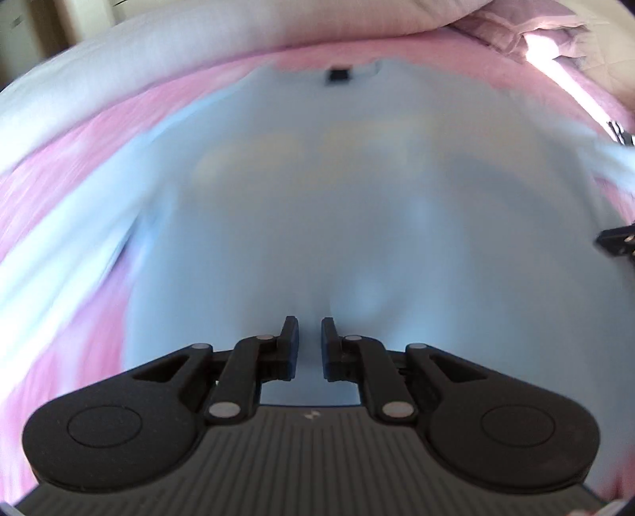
Okay, point (357, 173) versus the white blanket @ (159, 44): which one's closer to the camera?
[A] point (357, 173)
[B] the white blanket @ (159, 44)
A
Distance of the light blue shirt @ (318, 206) from the lens?
[A] 21.0cm
[B] 10.9cm
A
Say the depth of point (179, 40).
[A] 24.0cm
[B] 16.0cm
[C] 53.6cm
[D] 35.8cm
D
Which of these is closer to the viewer: point (389, 82) or point (191, 215)?
[A] point (191, 215)
[B] point (389, 82)
A
Given point (281, 93) and point (362, 122), return the one farther from the camera.
[A] point (362, 122)
[B] point (281, 93)
B
